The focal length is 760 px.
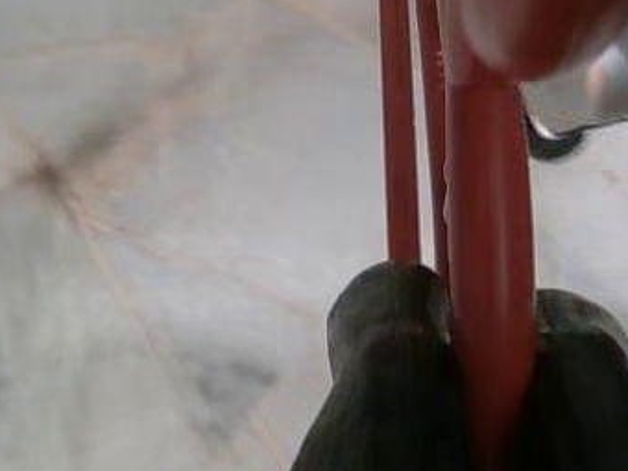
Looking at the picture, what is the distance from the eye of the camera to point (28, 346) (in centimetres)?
72.8

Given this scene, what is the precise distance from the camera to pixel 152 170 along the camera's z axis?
0.650 metres

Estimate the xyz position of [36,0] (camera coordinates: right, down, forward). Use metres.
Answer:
(-0.216, -0.185, 0.614)

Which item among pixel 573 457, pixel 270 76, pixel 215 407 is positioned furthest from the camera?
pixel 215 407

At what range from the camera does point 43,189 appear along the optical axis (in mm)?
669

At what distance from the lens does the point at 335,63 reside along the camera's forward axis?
0.597 metres

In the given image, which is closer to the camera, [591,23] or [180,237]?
[591,23]

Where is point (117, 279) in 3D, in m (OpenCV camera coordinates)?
(-0.171, 0.039, 0.690)

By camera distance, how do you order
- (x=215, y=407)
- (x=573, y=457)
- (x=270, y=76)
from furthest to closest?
(x=215, y=407) > (x=270, y=76) > (x=573, y=457)

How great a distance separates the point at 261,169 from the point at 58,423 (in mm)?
335

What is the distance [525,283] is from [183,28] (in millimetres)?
573

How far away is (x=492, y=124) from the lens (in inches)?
2.96

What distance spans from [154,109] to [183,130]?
2.8 centimetres

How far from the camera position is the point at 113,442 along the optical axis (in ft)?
2.487

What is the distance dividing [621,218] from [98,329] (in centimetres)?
47.5

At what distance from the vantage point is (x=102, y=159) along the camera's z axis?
652 millimetres

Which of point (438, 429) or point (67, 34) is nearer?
point (438, 429)

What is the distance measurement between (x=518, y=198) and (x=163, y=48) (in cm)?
57.6

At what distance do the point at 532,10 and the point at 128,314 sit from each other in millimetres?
660

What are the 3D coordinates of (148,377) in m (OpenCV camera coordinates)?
(-0.151, 0.132, 0.721)

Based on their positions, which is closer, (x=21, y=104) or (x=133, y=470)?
(x=21, y=104)

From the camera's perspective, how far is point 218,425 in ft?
2.400

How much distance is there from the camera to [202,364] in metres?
0.709
